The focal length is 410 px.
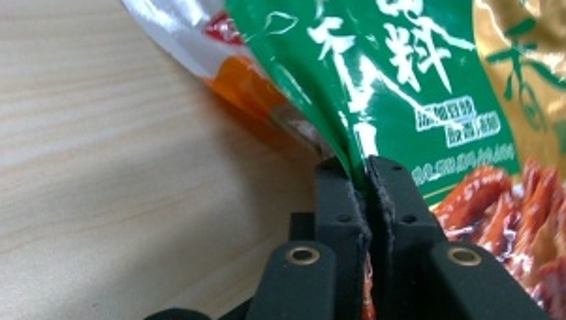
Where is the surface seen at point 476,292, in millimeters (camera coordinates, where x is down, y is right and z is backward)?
(20, 29, -59)

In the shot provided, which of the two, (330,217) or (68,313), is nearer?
(330,217)

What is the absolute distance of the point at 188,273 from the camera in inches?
5.20

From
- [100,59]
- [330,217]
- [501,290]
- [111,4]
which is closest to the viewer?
[501,290]

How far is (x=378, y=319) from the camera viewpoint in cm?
8.1

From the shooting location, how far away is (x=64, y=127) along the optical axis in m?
0.146

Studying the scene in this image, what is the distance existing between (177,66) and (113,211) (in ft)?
0.250

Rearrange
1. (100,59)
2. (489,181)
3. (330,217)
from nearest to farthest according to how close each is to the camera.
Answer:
(330,217)
(489,181)
(100,59)

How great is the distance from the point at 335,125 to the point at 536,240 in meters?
0.073

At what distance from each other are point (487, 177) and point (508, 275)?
57mm

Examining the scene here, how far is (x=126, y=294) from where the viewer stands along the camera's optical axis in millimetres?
122

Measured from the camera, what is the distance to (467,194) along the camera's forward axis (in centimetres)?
10.9

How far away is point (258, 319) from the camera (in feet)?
0.183

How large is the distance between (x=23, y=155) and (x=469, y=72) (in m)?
0.140

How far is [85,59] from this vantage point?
16.7cm

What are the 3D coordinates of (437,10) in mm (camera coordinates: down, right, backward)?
(-44, 46, -117)

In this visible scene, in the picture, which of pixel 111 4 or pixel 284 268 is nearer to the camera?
pixel 284 268

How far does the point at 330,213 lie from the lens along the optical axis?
81mm

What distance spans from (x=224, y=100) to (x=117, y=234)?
0.076m

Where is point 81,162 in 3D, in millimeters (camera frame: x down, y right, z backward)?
(1, -66, -141)

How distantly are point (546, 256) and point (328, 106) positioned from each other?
8.2 cm

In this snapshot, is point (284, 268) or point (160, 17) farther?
point (160, 17)

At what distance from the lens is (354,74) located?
0.333 ft
